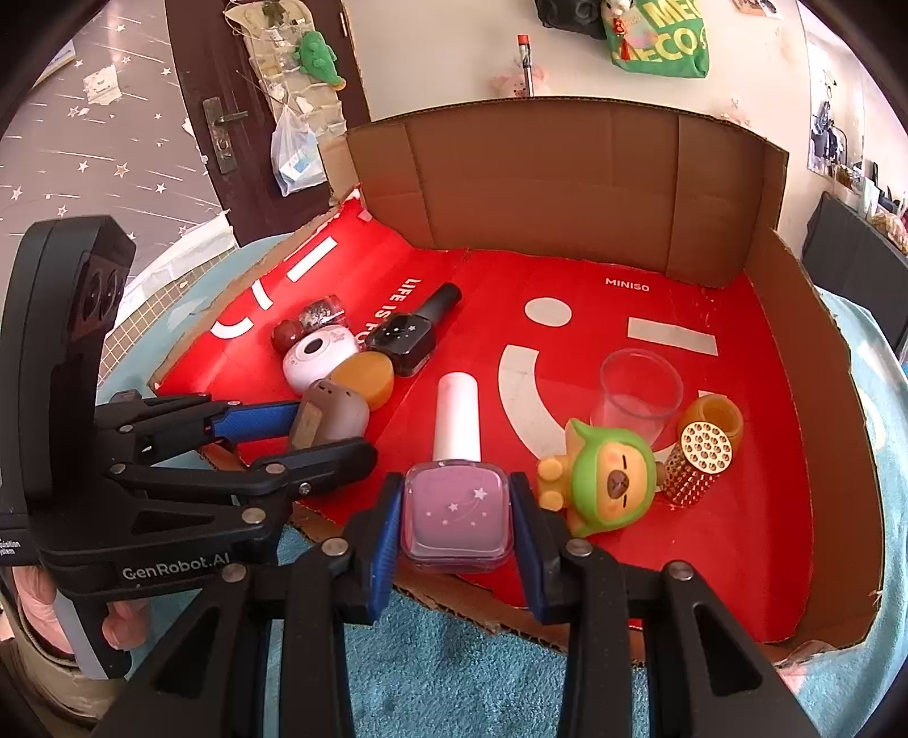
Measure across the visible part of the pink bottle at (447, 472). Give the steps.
Physical span ≈ 3.2 cm
Edges: (407, 472), (505, 472)
Apparent span = 505 - 407 = 98 px
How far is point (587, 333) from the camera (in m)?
0.209
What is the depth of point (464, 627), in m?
0.115
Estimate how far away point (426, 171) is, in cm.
25.6
